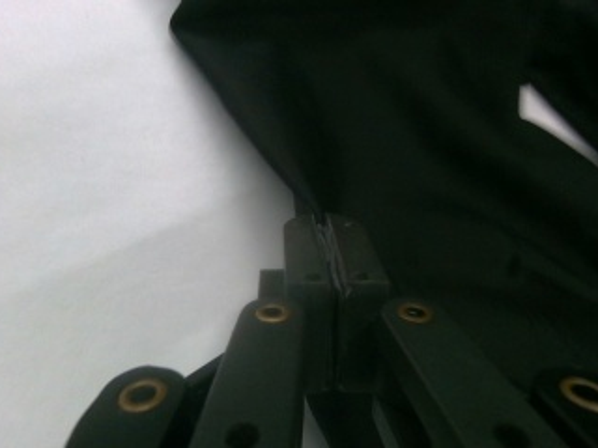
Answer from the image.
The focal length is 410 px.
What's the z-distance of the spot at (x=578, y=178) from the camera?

About 7.8 inches

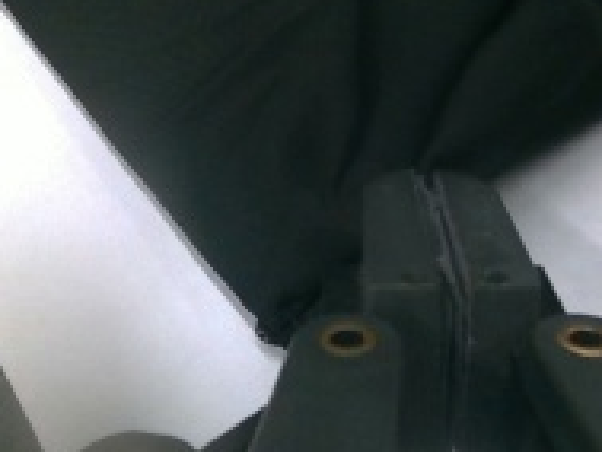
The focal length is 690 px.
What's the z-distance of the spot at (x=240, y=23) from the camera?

About 5.2 inches

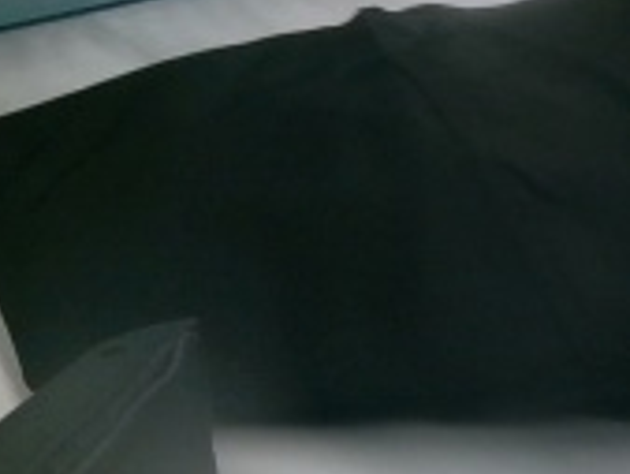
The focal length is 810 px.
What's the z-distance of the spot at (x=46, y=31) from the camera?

About 14.0 inches

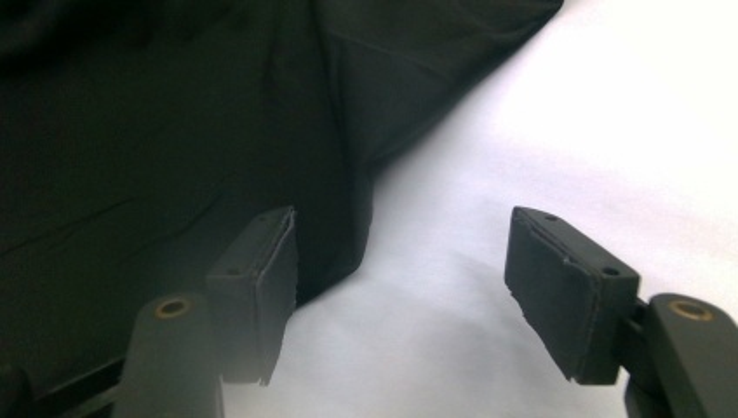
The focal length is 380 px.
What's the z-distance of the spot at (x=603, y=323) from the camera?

About 2.7 inches

